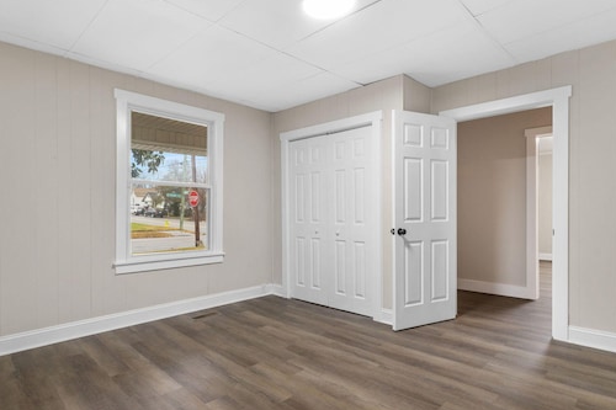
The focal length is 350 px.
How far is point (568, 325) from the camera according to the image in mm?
3267

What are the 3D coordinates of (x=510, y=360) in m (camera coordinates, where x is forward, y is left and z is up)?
(2.84, -1.57, -1.22)

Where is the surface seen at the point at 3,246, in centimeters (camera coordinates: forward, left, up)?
(261, 252, -35)

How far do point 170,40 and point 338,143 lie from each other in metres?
2.21

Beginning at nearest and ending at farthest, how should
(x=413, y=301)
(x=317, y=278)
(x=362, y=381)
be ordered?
(x=362, y=381)
(x=413, y=301)
(x=317, y=278)

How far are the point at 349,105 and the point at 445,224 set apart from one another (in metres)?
1.74

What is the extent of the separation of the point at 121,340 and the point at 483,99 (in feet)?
14.1

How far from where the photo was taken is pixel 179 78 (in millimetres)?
3618

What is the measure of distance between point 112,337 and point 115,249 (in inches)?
33.6

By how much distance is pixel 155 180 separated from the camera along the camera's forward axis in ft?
12.2

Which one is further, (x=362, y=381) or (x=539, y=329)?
(x=539, y=329)

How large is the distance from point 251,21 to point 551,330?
12.8 feet

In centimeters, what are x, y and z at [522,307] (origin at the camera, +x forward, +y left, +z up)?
(447, -260, -126)

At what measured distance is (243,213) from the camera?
4609 mm

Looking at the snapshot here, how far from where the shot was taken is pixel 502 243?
5.19 metres

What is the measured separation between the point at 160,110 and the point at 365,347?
3232 mm

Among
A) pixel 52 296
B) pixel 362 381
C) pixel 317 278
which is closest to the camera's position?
pixel 362 381

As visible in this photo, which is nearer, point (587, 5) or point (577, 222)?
point (587, 5)

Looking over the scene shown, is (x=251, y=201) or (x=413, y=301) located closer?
(x=413, y=301)

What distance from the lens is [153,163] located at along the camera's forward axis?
3724 millimetres

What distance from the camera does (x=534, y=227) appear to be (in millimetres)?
4905

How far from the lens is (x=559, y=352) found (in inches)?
119

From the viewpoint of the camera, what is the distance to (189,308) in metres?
3.89
